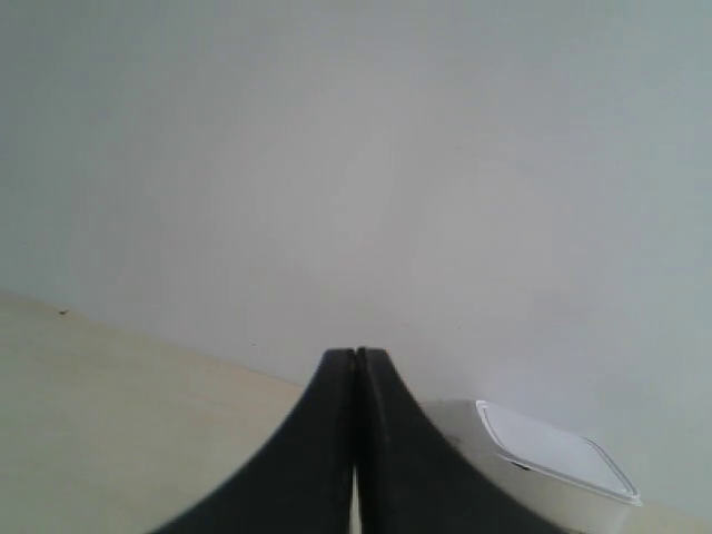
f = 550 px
- the spot at pixel (160, 178) depth (from camera) (centimeters): 62
- the plain grey-white wall at (356, 168) depth (centimeters): 63
- the spot at pixel (208, 250) camera depth (centimeters): 65
- range to the spot at pixel (679, 158) (centimeters): 63
- camera range to the white container at (557, 460) (centimeters): 63
- true distance the spot at pixel (679, 158) to the plain grey-white wall at (356, 168) (centimeters): 37
- the spot at pixel (250, 287) range from camera (centimeters): 66
